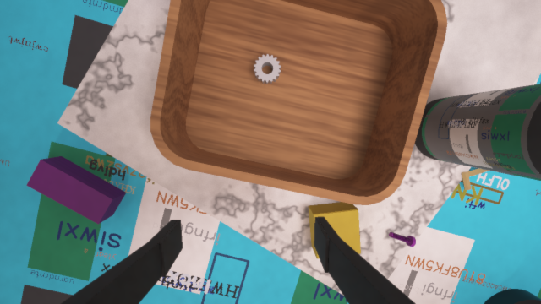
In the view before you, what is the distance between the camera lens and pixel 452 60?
249mm

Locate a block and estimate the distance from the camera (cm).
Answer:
(339, 220), 23.6 cm

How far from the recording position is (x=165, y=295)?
267 millimetres

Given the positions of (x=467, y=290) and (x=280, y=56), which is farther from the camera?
(x=467, y=290)

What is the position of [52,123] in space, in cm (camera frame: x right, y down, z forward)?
(-22.3, -2.9, 24.0)

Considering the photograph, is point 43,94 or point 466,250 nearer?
point 43,94

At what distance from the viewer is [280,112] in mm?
245

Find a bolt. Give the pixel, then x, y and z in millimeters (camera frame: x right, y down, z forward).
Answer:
(407, 240), at (152, 98, 262)

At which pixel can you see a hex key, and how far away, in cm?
[470,174], 25.9 cm

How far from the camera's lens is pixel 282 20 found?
0.769 ft

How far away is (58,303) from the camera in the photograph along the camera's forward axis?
26.3 cm

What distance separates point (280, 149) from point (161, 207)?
14.4 centimetres

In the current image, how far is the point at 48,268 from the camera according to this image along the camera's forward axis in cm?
25.7

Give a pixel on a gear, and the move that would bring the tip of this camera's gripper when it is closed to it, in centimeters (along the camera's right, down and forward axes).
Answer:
(270, 63), offset (1.3, -13.7, 8.1)

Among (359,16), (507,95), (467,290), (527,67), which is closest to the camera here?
(507,95)

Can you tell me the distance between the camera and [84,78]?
236 millimetres

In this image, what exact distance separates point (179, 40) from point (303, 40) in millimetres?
120

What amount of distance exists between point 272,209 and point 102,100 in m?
0.209

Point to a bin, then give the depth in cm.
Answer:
(316, 100), 24.5 cm

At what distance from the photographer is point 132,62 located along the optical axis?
0.773 feet

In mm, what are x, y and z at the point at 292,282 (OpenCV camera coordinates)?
(25, 151, 272)

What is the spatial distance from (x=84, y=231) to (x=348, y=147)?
11.79 inches
